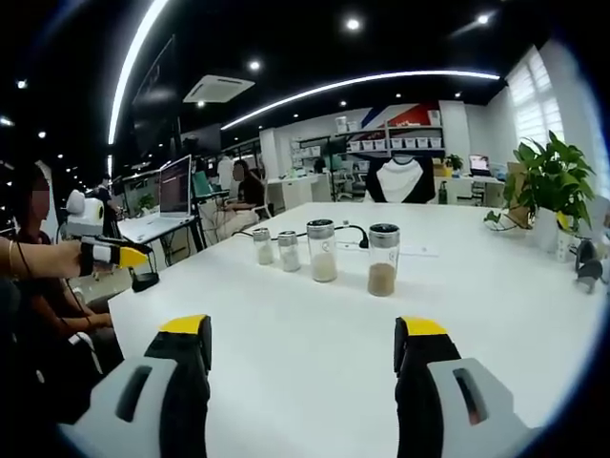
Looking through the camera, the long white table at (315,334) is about 0.27 m away.
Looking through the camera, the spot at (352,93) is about 4.29 m away.
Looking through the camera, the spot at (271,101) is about 3.97 m away.
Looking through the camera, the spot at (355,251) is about 0.53 m away.
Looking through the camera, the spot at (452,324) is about 0.22 m away.
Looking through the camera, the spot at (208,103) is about 3.17 m away.
